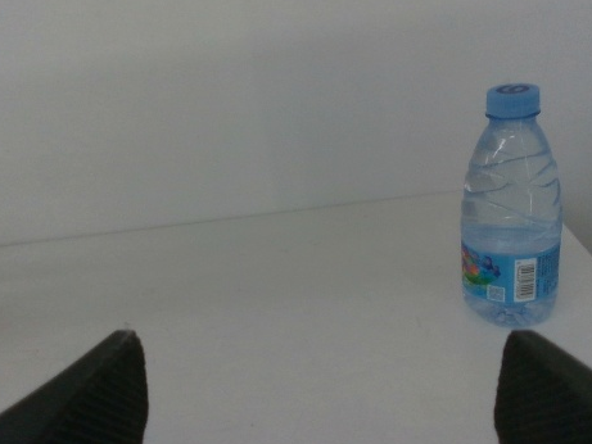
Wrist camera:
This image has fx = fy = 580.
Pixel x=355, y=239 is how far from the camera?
About 22.6 inches

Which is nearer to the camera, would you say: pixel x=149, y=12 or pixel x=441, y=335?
Pixel x=441, y=335

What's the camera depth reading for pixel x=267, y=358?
About 16.5 inches

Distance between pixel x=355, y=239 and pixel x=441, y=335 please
About 6.8 inches

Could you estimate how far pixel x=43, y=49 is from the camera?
About 23.2 inches

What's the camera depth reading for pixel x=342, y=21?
About 22.4 inches

